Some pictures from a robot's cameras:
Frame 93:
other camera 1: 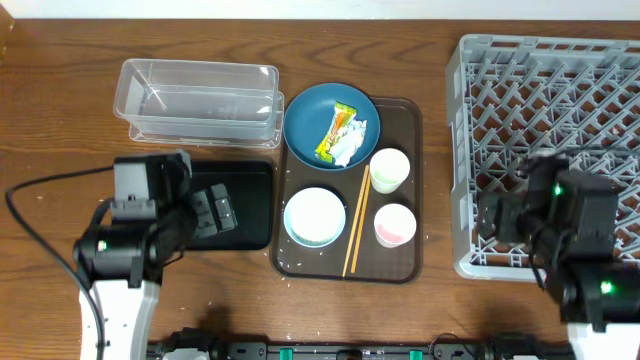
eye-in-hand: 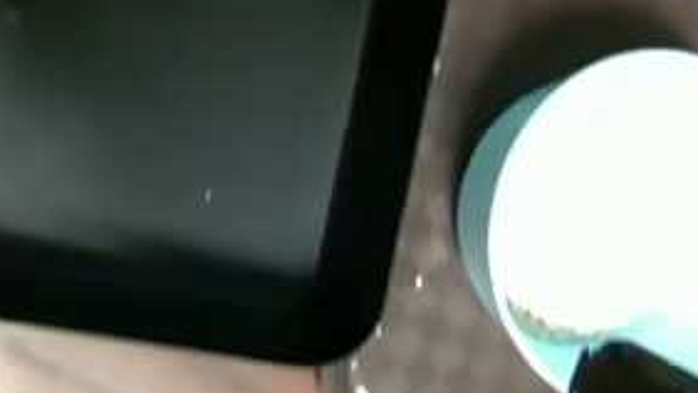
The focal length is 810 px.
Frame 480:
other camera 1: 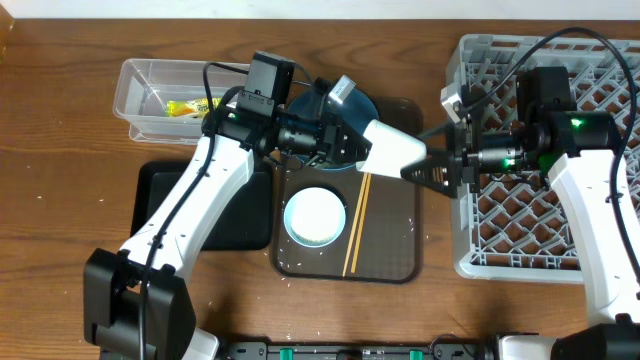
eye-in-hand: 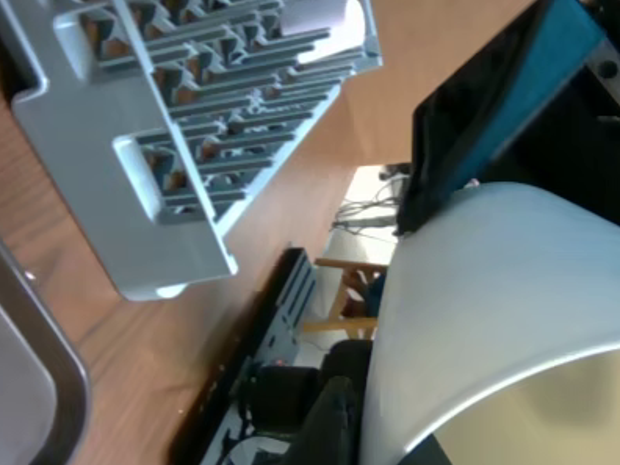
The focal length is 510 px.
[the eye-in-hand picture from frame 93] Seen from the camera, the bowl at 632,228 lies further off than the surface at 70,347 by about 61 millimeters.
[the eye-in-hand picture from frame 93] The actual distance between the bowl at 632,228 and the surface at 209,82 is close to 172 millimeters.
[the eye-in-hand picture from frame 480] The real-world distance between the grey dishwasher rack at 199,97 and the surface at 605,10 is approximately 373 millimeters.
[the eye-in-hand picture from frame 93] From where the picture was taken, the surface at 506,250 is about 316 millimeters away.
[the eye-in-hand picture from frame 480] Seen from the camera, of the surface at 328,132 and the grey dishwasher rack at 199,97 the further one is the surface at 328,132.
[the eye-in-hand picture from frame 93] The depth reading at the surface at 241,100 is 280 millimeters.
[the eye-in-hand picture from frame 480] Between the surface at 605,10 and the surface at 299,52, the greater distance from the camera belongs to the surface at 299,52.
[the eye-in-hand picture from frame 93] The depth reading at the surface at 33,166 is 257 millimeters.
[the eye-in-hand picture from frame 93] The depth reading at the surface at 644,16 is 333 millimeters.
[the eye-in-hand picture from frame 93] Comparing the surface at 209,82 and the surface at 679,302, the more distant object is the surface at 679,302.
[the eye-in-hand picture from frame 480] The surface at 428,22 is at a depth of 757 millimeters.
